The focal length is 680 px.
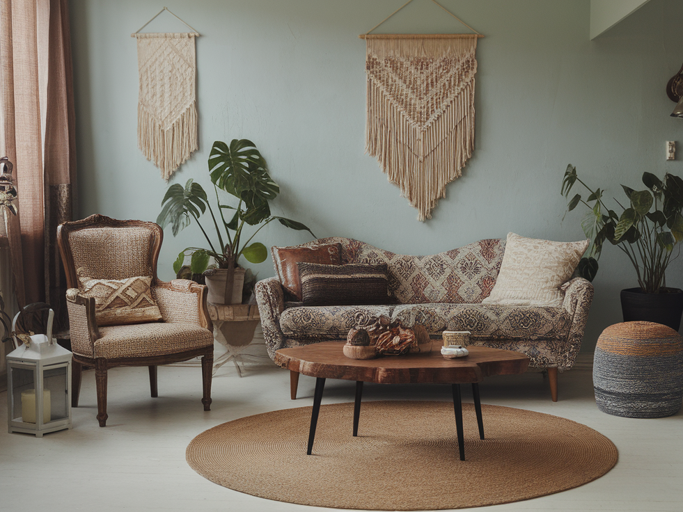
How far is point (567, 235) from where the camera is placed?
4566 millimetres

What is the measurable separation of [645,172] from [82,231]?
3.50m

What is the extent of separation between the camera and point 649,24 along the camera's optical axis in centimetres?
444

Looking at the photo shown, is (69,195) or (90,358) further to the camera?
(69,195)

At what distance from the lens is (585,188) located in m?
4.53

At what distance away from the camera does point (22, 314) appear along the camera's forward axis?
332cm

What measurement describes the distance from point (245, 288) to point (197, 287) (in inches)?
35.3

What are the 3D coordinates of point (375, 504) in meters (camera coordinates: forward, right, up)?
(2.27, 0.12, -0.83)

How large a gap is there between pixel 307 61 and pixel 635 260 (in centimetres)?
259

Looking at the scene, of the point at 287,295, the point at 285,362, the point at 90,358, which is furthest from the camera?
the point at 287,295

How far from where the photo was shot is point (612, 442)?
9.62ft

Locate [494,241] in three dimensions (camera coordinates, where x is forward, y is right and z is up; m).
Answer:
(4.48, 1.02, 0.10)

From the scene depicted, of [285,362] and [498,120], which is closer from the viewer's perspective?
[285,362]

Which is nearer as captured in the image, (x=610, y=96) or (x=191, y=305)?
(x=191, y=305)

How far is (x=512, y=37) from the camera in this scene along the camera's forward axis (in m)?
4.55

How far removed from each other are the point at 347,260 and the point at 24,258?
78.7 inches

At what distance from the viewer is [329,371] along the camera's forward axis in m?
2.63

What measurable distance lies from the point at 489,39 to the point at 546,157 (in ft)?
2.93

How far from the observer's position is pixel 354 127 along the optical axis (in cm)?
469

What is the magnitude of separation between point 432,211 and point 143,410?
89.1 inches

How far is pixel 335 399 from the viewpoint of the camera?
12.4ft

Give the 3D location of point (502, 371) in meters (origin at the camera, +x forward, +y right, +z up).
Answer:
(2.69, 0.64, -0.46)

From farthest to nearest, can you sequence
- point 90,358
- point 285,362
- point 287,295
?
point 287,295
point 90,358
point 285,362
